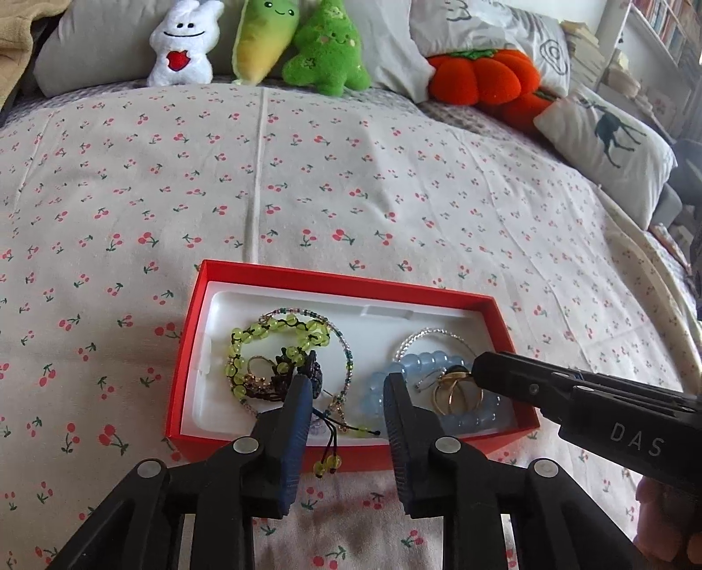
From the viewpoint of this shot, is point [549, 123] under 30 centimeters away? No
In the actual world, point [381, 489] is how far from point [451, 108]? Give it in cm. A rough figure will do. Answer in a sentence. The distance from point [381, 489] to point [451, 108] is 81 centimeters.
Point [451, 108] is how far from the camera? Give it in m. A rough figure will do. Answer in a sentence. The distance between the lens and point [451, 108] is 0.67 meters.
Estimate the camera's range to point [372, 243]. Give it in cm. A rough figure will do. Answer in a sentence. Point [372, 243] has a depth from the camera of 27 centimeters.
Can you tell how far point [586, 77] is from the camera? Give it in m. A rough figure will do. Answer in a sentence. From the viewpoint of this photo, point [586, 77] is 0.75 meters away.
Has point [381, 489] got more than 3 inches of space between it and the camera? Yes
